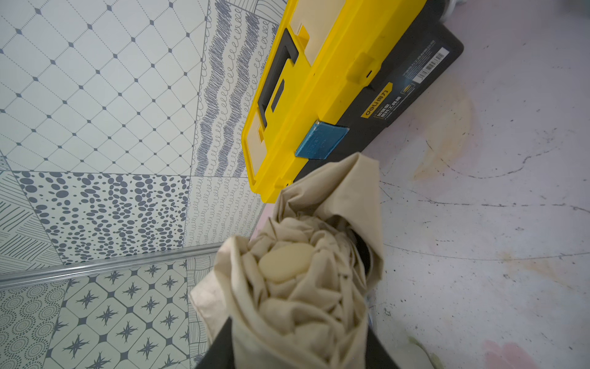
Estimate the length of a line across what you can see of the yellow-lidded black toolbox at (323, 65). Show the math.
Physical span ~ 21.7 cm
Endpoints: (280, 22), (384, 128)
Span in pixels = sqrt((384 - 280)**2 + (128 - 22)**2) = 148 px
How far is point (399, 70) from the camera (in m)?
0.246
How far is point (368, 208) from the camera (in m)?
0.086
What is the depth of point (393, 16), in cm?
17.9
